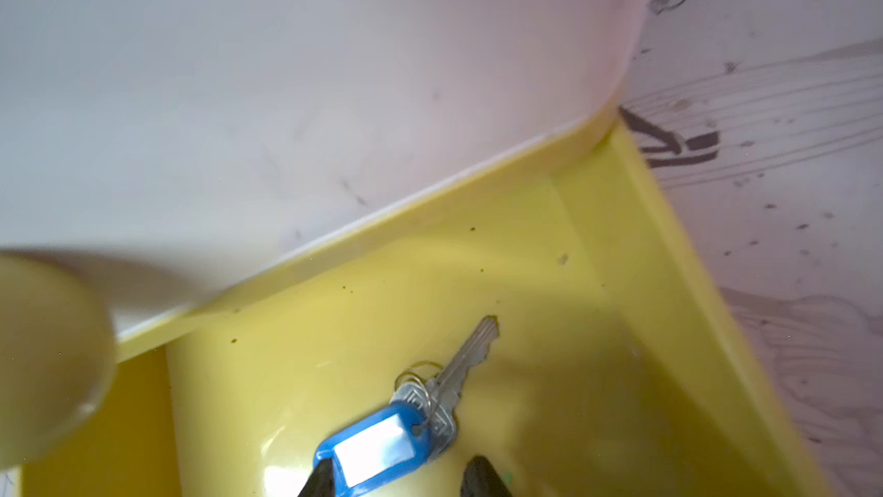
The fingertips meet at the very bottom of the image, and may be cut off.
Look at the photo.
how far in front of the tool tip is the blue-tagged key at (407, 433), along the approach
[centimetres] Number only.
2.3
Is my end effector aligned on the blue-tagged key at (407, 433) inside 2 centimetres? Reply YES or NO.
YES
